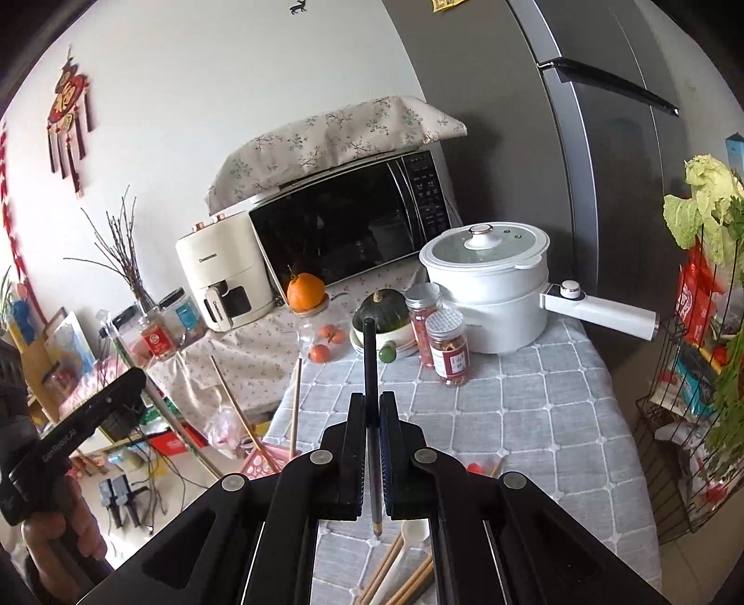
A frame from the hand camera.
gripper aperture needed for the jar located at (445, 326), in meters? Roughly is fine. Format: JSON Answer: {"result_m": 0.06}
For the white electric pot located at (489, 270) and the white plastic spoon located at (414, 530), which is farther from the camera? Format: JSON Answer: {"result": "white electric pot"}
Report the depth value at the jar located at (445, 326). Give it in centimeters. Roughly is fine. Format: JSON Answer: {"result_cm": 40}
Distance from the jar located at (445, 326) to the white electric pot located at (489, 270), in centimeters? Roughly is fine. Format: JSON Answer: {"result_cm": 10}
